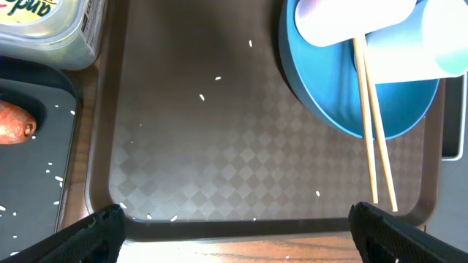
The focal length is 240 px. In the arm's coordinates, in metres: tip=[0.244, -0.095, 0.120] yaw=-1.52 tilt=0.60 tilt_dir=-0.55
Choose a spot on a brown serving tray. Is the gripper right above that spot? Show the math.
Brown serving tray: pixel (215, 154)
Going straight down, the gripper lands at: (183, 173)
Offset right in the image ≈ 0.029 m
Offset up in the image ≈ 0.016 m
Image right, in the arm's axes = (cos(yaw), sin(yaw)) = (cos(-1.52), sin(-1.52)) = (0.051, -0.999)
Image up, in the arm's axes = (-sin(yaw), cos(yaw)) = (0.999, 0.051)
Move = offset right × image right + offset up × image up = 0.029 × (0.051, -0.999) + 0.016 × (0.999, 0.051) = (0.017, -0.028) m
New position = tip + move = (0.244, -0.095) + (0.017, -0.028) = (0.261, -0.123) m
Length of the move = √(0.017² + (-0.028)²) = 0.033 m
Lined up (within 0.02 m)? 0.033 ≥ 0.02, so no
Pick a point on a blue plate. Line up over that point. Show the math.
Blue plate: pixel (319, 66)
Going straight down, the gripper lands at: (183, 173)
Offset right in the image ≈ 0.146 m
Offset up in the image ≈ 0.112 m
Image right, in the arm's axes = (cos(yaw), sin(yaw)) = (cos(-1.52), sin(-1.52)) = (0.051, -0.999)
Image up, in the arm's axes = (-sin(yaw), cos(yaw)) = (0.999, 0.051)
Move = offset right × image right + offset up × image up = 0.146 × (0.051, -0.999) + 0.112 × (0.999, 0.051) = (0.119, -0.140) m
New position = tip + move = (0.244, -0.095) + (0.119, -0.140) = (0.363, -0.235) m
Length of the move = √(0.119² + (-0.140)²) = 0.184 m
Lined up before moving (within 0.02 m)? 0.184 ≥ 0.02, so no
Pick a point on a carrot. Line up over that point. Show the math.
Carrot: pixel (17, 120)
Going straight down, the gripper lands at: (183, 173)
Offset right in the image ≈ -0.112 m
Offset up in the image ≈ 0.042 m
Image right, in the arm's axes = (cos(yaw), sin(yaw)) = (cos(-1.52), sin(-1.52)) = (0.051, -0.999)
Image up, in the arm's axes = (-sin(yaw), cos(yaw)) = (0.999, 0.051)
Move = offset right × image right + offset up × image up = -0.112 × (0.051, -0.999) + 0.042 × (0.999, 0.051) = (0.036, 0.114) m
New position = tip + move = (0.244, -0.095) + (0.036, 0.114) = (0.280, 0.019) m
Length of the move = √(0.036² + 0.114²) = 0.120 m
Lined up before moving (within 0.02 m)? 0.120 ≥ 0.02, so no
